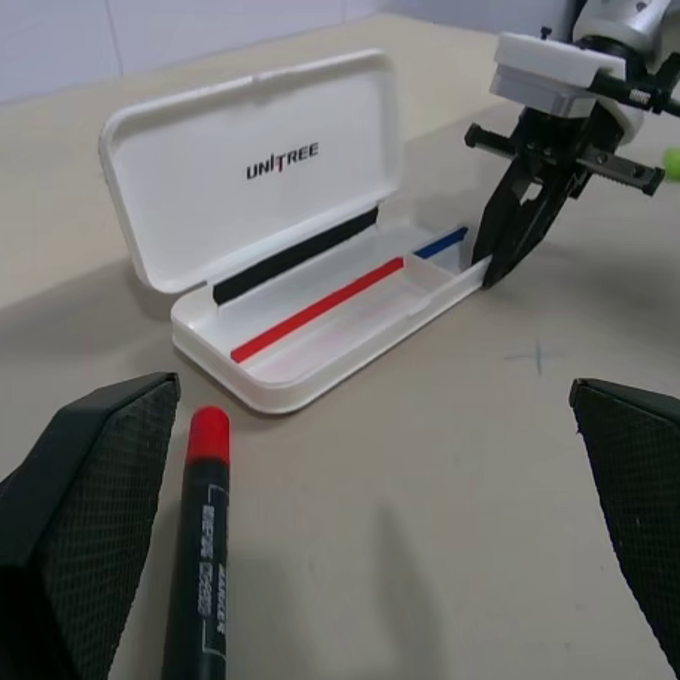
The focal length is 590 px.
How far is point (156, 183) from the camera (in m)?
0.238
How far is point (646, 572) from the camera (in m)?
0.080
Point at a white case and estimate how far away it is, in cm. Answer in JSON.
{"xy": [204, 215], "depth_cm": 26.2}
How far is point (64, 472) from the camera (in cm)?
6.5
